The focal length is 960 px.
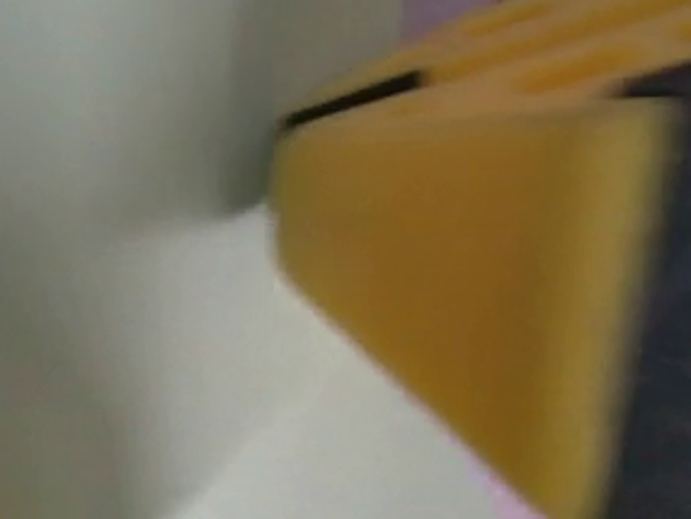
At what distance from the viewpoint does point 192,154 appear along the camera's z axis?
0.334 feet

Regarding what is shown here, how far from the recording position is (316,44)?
0.117m

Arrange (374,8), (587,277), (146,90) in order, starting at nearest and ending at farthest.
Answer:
(587,277) < (146,90) < (374,8)

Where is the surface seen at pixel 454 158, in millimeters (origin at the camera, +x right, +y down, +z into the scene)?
(8, -8, 76)

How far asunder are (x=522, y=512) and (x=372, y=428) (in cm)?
5.2

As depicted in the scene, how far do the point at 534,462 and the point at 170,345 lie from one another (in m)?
0.042

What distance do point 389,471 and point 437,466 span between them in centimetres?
1.3

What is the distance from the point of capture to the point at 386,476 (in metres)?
0.137

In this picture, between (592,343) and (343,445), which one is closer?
(592,343)

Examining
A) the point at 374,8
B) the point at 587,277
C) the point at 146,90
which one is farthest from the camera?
the point at 374,8

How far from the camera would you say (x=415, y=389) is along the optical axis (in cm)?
8.5

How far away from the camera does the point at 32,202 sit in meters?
0.086

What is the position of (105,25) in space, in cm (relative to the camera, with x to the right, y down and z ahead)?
(-2.3, -2.3, 9.1)

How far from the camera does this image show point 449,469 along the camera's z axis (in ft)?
0.493

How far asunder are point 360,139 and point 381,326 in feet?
0.055

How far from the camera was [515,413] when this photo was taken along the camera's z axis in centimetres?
7.7

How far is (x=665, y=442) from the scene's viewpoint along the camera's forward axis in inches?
2.93

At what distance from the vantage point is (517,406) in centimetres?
7.6

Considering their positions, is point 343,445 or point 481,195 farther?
point 343,445

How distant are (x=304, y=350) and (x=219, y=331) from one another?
0.051 feet

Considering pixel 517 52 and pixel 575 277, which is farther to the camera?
pixel 517 52

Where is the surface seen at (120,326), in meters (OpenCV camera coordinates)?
(-0.023, 0.007, 0.095)

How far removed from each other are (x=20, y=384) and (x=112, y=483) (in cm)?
1.6
